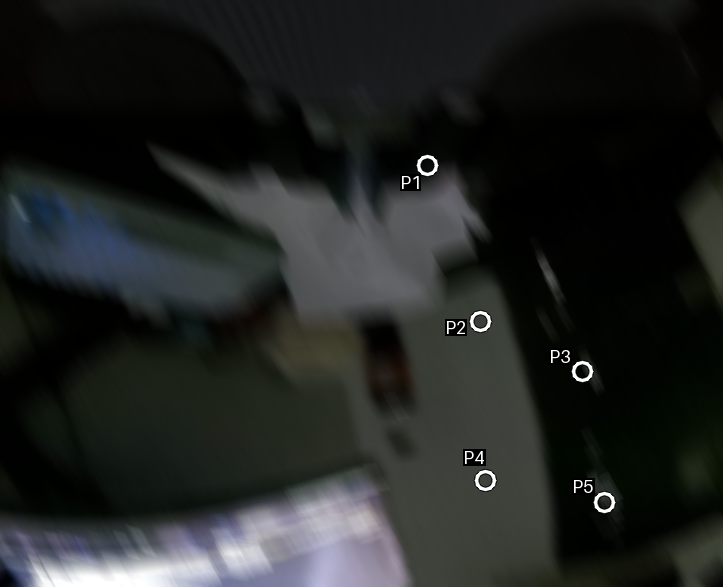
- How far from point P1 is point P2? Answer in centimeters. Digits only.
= 122.9
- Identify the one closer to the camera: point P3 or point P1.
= point P1
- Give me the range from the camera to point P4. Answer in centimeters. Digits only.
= 99.8
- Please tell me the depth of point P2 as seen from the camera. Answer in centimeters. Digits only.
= 122.6
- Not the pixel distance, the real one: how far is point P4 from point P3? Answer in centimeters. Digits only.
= 53.2
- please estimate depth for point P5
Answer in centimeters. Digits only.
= 83.4
